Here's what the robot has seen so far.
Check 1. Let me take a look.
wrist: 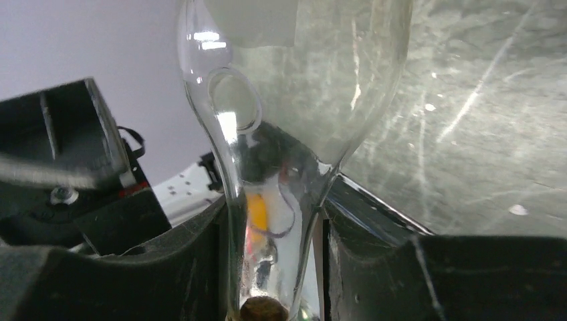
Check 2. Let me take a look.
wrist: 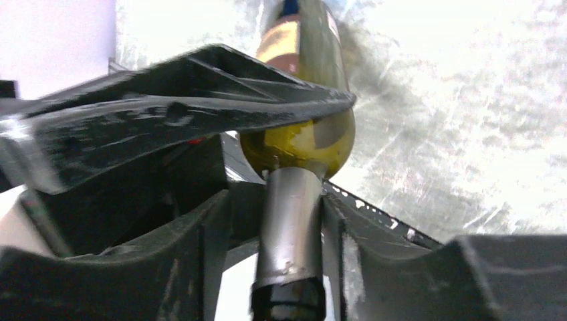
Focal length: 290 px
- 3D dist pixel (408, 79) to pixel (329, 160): 7 inches.
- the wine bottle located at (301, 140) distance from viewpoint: 5 inches.
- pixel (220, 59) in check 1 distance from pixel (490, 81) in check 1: 8 inches.
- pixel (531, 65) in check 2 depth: 8 inches.
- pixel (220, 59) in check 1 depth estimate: 4 inches.
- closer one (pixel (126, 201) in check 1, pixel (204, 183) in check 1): Pixel (126, 201) in check 1.
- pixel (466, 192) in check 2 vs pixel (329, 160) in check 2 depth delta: 4 inches.
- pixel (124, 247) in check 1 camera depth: 8 inches.
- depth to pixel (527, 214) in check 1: 9 inches.
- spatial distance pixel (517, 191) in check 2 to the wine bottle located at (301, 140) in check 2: 8 inches.
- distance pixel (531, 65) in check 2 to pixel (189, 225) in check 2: 10 inches.
